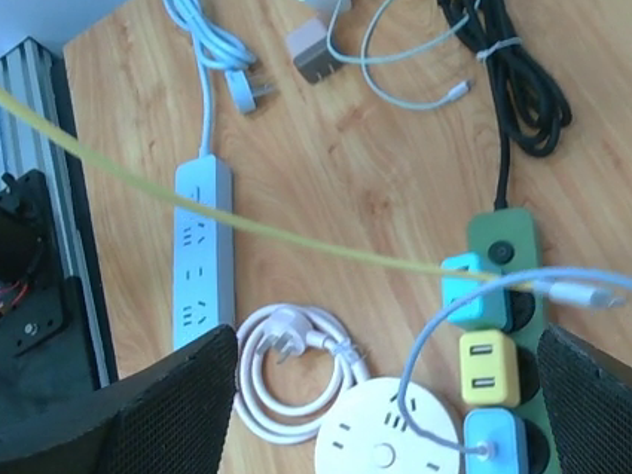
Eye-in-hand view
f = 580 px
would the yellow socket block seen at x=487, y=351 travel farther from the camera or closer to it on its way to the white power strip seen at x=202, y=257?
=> Farther
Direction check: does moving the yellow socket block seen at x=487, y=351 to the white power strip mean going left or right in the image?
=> Left
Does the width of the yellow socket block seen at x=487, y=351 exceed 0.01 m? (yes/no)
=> Yes
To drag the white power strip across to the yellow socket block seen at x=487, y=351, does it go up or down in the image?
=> Down
